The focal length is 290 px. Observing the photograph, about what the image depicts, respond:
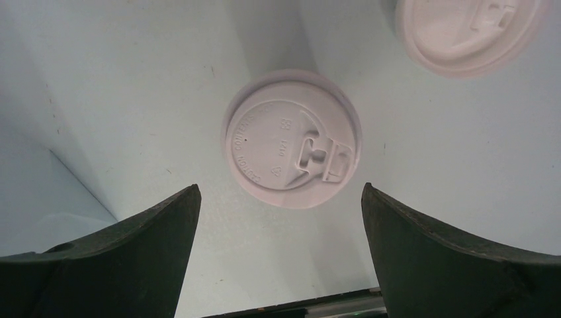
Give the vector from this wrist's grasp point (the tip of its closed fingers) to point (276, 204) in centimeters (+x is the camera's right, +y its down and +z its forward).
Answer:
(-0.2, 1.2, 3.6)

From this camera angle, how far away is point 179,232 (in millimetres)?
119

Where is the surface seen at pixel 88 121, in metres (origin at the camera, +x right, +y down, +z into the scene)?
(-0.196, -0.038, 0.285)

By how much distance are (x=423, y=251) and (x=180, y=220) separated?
0.092m

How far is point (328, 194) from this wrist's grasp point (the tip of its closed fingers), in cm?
4.0

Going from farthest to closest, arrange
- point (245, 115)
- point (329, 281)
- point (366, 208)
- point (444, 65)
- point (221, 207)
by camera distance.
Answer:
point (329, 281) > point (221, 207) > point (444, 65) > point (245, 115) > point (366, 208)

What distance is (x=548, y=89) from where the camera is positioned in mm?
243

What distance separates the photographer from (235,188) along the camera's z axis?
302 mm

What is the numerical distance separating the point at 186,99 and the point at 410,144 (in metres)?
0.216

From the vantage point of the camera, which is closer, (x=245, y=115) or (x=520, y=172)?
(x=245, y=115)

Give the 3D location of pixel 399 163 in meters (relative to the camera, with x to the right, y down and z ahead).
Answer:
(0.114, 0.004, 0.279)

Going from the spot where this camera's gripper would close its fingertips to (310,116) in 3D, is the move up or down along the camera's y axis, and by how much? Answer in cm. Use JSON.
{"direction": "up", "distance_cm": 4.1}

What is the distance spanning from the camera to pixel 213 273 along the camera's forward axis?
0.350m

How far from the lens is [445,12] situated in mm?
202

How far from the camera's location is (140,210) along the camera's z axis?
32.2 cm

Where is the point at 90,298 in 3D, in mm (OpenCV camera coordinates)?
(-44, 32, 64)

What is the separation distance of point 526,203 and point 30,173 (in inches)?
20.82

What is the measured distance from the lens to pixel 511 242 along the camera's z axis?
0.996ft

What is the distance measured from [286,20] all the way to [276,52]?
0.088 ft

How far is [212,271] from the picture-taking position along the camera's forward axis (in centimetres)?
34.9

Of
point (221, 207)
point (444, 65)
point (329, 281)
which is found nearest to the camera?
point (444, 65)

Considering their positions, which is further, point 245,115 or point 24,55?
point 24,55

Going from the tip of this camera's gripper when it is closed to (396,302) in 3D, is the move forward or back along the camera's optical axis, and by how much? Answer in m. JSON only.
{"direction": "back", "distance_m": 0.045}

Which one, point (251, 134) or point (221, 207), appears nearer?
point (251, 134)

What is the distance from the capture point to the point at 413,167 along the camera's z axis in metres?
0.279

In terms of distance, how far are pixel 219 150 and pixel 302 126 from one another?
14.2 cm

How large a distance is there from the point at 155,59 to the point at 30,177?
0.685 feet
